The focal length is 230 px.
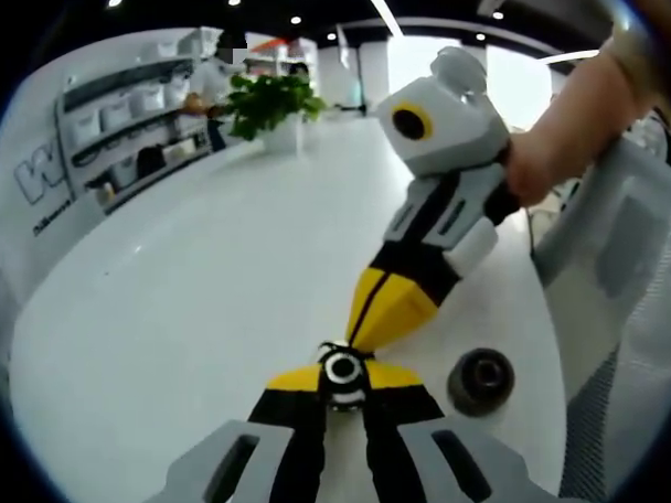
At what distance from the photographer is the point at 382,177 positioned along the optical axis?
41.7 centimetres

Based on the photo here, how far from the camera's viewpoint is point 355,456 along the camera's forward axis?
90 millimetres

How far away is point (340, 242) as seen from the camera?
254mm

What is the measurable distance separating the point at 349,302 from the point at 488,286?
12.7 centimetres

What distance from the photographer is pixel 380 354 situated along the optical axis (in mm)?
143

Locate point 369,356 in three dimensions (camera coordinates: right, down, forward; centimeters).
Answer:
(1.9, 6.0, 12.3)

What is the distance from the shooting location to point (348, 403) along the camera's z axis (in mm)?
106

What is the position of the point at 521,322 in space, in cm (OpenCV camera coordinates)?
(15.1, 5.7, 14.0)

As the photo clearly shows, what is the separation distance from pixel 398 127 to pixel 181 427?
0.247 metres

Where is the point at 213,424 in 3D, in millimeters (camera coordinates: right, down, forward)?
(-79, 110, 105)

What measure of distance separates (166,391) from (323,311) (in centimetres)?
14.6

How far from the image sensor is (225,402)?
0.391 feet

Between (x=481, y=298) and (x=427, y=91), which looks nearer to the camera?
(x=427, y=91)

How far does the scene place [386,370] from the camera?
9.9cm

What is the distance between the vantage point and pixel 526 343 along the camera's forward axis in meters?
0.124

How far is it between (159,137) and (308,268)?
2.771m

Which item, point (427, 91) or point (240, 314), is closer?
point (427, 91)

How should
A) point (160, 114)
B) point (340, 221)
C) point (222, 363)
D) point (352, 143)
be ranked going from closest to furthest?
point (222, 363), point (340, 221), point (352, 143), point (160, 114)

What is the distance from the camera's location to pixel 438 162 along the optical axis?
0.136 metres

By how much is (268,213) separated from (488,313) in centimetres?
30.5

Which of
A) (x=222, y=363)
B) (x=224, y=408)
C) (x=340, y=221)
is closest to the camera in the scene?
(x=224, y=408)

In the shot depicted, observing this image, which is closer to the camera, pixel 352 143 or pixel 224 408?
pixel 224 408

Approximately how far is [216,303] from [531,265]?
0.323 metres
